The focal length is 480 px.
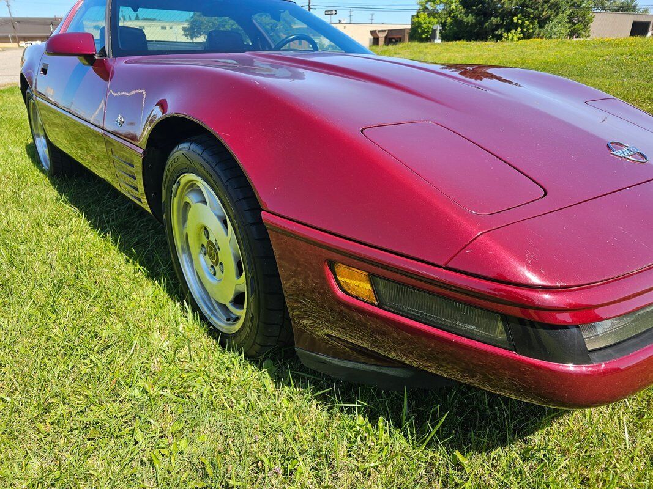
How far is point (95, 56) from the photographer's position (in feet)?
7.43

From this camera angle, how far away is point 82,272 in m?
2.14

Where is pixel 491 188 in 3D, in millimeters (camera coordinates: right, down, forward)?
(362, -123, 1061)

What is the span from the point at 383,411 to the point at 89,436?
2.74 feet

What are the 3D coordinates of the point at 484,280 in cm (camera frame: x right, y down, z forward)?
(31, 7, 94)

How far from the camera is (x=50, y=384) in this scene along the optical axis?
1.52m

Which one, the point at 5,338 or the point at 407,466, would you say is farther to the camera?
the point at 5,338

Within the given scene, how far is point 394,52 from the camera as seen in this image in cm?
1580

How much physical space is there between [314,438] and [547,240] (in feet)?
2.67

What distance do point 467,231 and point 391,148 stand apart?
0.28 meters

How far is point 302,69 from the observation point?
67.1 inches

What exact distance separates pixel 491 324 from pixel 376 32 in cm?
4188

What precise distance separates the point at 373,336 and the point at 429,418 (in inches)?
15.6

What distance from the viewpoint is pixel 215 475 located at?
1.24 metres

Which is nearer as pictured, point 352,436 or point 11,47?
point 352,436

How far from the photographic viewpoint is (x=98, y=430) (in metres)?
1.36

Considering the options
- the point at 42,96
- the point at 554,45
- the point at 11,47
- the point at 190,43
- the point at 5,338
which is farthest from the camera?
the point at 11,47

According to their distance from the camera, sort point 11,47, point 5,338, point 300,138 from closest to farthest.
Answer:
point 300,138, point 5,338, point 11,47

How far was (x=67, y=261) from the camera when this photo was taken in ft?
7.39

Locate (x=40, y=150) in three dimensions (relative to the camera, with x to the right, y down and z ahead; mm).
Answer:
(-2213, -732, 3730)

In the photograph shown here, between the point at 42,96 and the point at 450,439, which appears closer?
the point at 450,439

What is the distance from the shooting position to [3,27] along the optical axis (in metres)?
42.7

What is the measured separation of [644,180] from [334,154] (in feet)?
2.54
